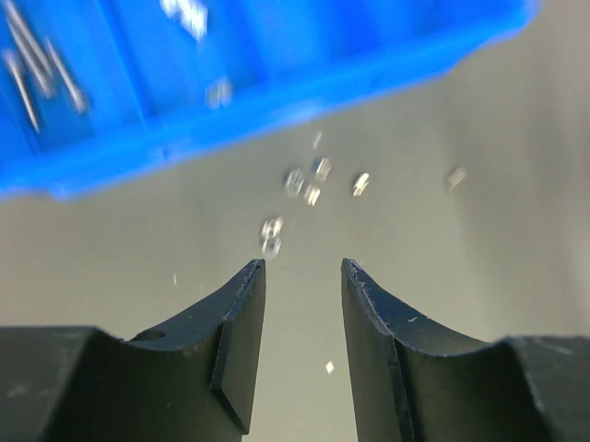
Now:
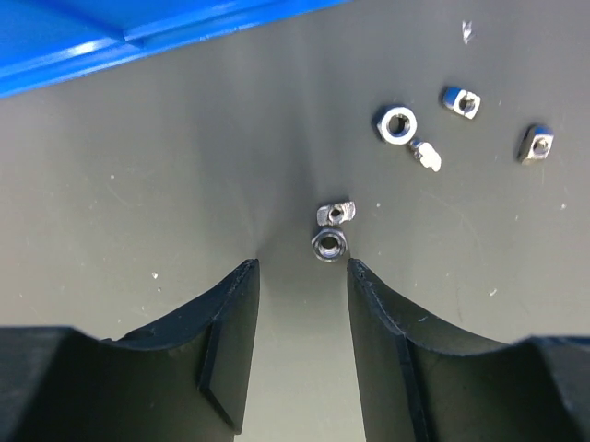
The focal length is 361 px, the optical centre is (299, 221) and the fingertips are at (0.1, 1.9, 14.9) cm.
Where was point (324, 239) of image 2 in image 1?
[271, 242]
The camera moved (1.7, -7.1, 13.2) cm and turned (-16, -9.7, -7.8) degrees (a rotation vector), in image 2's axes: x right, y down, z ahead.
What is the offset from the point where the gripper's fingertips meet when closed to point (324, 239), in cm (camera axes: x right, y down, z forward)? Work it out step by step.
Same point in image 1: (271, 242)
Lens distortion: small
With the camera's turn undone = (271, 242) rotated by (16, 9.7, 7.8) degrees = (337, 140)
Disparity in y = 140 - 239 = -99 px
Pixels from centre = 140 - 221 = -81 px
Depth = (focal length × move down - pixels from centre × move ahead) / disparity = (361 × (-7.1) - (-81) × 13.2) / (-99) = (-2563.1 - (-1069.2)) / (-99) = -1493.9 / (-99) = 15.1 cm
Right of the camera = (x - centre x) × depth / focal length = (324 - 299) × 15.1 / 361 = 1.0 cm
Down from the camera = (y - centre y) × depth / focal length = (239 - 221) × 15.1 / 361 = 0.8 cm
Offset = (right, down, depth) - fingertips = (1.0, 0.8, 15.1) - (0.1, 1.9, 14.9) = (0.9, -1.1, 0.2) cm
Would closing now pinch that exact spot? maybe
